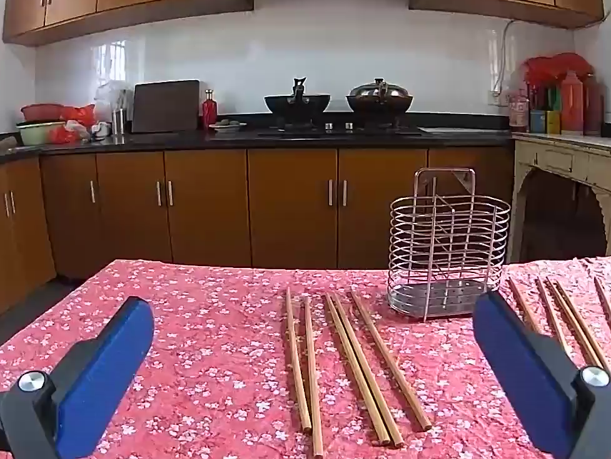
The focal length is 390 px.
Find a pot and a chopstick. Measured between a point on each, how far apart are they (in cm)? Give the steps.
Pot: pixel (379, 97), depth: about 168.1 cm
Chopstick: pixel (358, 300), depth: about 46.4 cm
Gap across the image: about 58.9 cm
Depth gap = 168.1 - 46.4 = 121.7 cm
Distance = sqrt(gap across the image^2 + depth gap^2) = sqrt(58.9^2 + 121.7^2) = 135.2 cm
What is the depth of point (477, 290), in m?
0.457
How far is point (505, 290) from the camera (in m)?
0.472
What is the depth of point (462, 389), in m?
0.288
